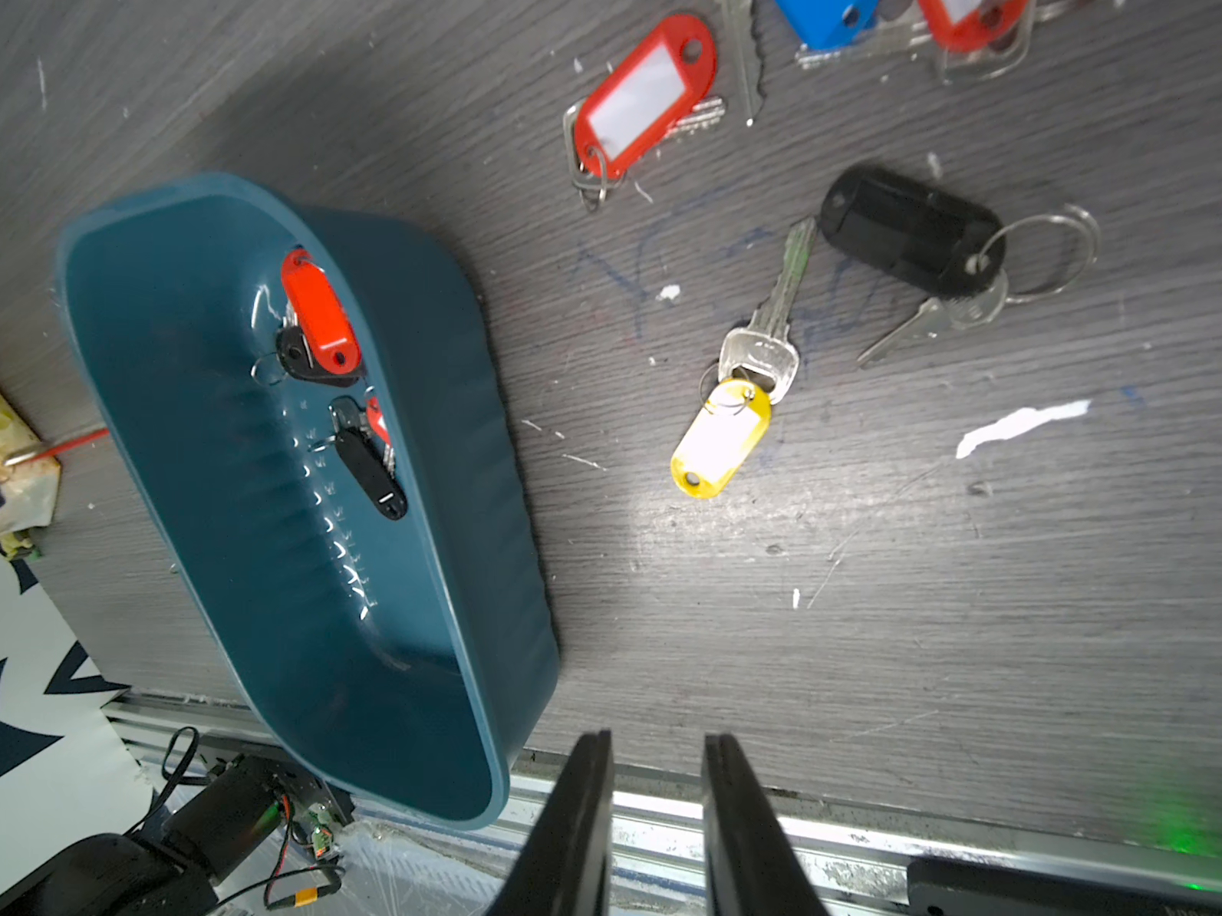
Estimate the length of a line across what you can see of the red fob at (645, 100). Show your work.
Actual span ~ 2.4 cm
Opposite edges: (615, 69), (674, 129)
Span in pixels = sqrt((674 - 615)**2 + (129 - 69)**2) = 84 px
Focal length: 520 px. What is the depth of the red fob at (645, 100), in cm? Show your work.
Distance from the camera = focal length * actual span / span in pixels = 520 * 2.4 / 84 = 14.9 cm
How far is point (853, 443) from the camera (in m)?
0.170
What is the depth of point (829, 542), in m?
0.186
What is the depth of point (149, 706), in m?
0.547
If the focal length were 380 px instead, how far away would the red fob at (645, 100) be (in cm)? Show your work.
Distance from the camera = focal length * actual span / span in pixels = 380 * 2.4 / 84 = 10.9 cm
